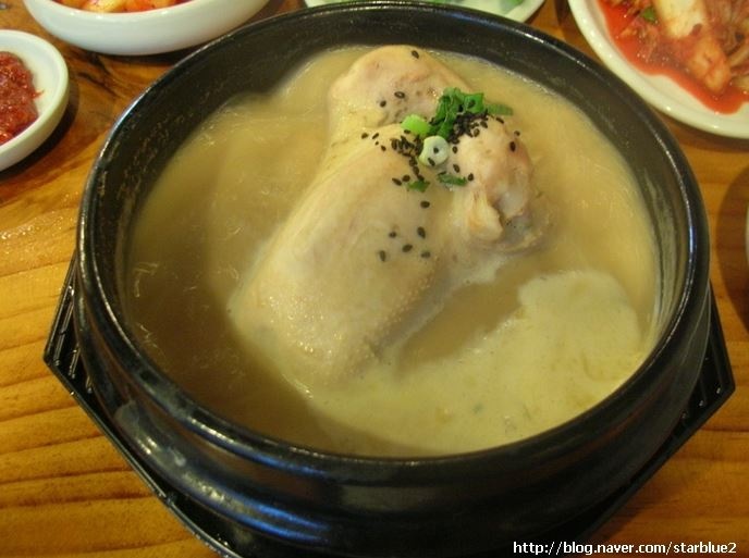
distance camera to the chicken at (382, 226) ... 325 mm.
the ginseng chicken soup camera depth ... 325 mm.
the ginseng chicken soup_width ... 167 mm.
